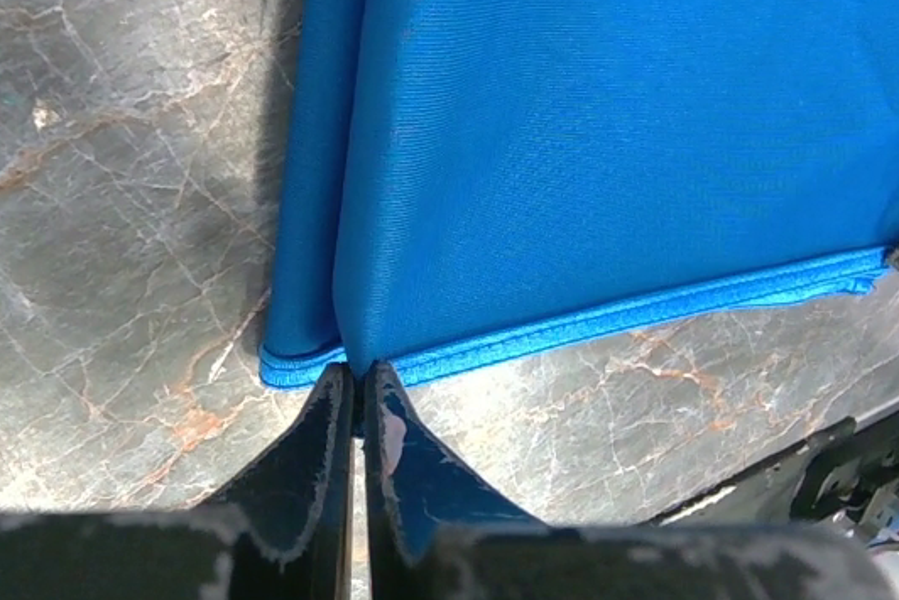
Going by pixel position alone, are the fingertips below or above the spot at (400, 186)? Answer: In the shot, the fingertips are below the spot at (400, 186).
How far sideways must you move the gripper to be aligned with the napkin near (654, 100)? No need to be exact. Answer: Roughly 7 cm right.
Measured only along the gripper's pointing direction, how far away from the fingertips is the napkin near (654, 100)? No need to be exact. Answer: Around 6 cm to go.
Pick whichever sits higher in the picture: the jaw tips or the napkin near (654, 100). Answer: In the picture, the napkin near (654, 100) appears higher than the jaw tips.
